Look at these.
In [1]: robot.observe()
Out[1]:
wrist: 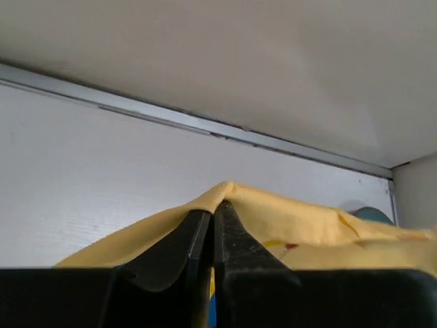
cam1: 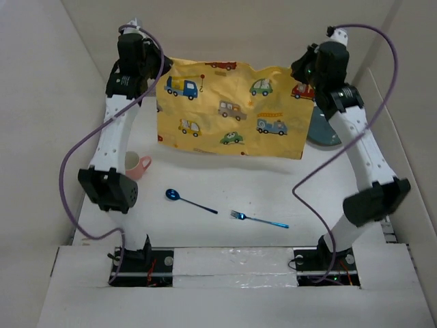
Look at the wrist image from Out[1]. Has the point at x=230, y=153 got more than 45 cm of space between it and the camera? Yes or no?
Yes.
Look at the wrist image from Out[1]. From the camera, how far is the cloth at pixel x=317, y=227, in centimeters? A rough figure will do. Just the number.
17
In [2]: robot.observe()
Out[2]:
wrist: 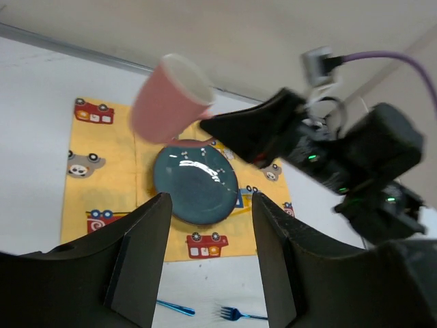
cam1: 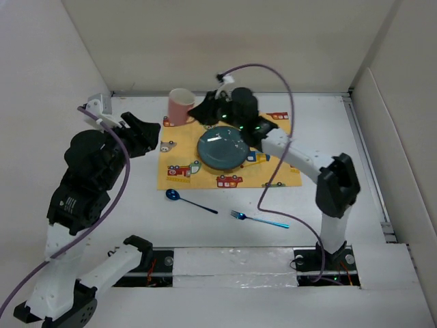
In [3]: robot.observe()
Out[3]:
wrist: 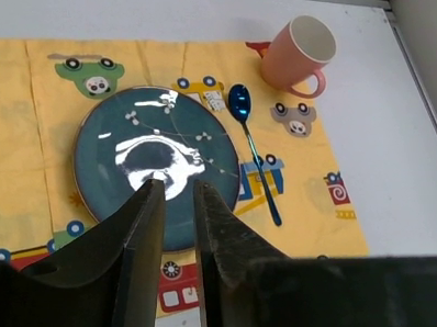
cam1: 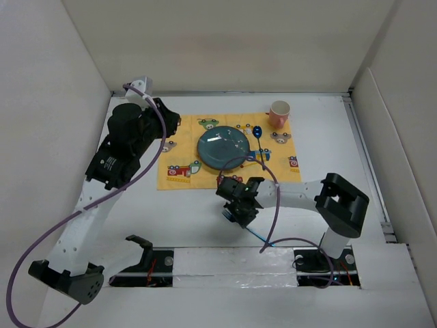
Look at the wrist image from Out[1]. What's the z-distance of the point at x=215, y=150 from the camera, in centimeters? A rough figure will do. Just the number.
62
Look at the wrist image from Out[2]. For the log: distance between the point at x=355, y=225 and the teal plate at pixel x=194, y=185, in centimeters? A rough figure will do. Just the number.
37
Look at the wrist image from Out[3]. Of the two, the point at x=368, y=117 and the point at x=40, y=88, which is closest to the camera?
point at x=40, y=88
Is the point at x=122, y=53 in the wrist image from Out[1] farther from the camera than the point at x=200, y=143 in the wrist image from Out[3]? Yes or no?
No.
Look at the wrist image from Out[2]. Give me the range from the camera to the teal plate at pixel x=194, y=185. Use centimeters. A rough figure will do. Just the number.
61
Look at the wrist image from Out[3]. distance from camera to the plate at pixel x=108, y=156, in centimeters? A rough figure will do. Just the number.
50
